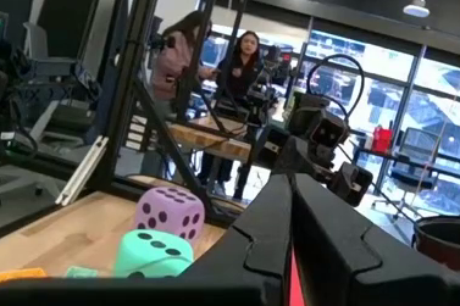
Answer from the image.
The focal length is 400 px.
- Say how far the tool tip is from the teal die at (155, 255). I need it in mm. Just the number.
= 346
